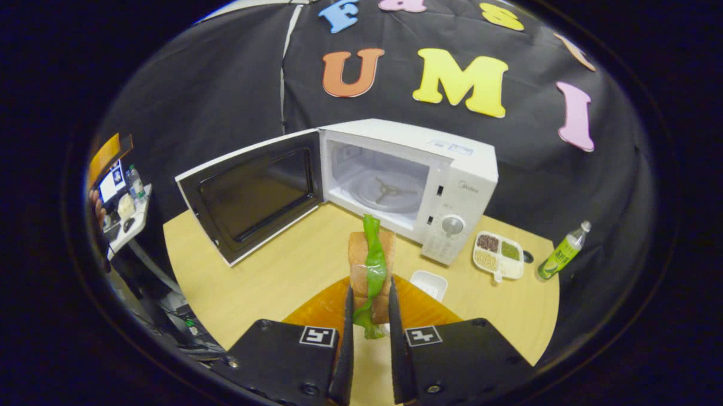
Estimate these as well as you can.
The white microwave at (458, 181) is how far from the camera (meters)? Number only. 0.282
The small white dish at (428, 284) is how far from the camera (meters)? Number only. 0.322
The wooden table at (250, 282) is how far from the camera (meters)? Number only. 0.322
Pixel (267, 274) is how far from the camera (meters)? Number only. 0.349
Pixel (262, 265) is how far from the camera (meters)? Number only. 0.368
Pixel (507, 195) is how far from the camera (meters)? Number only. 0.567
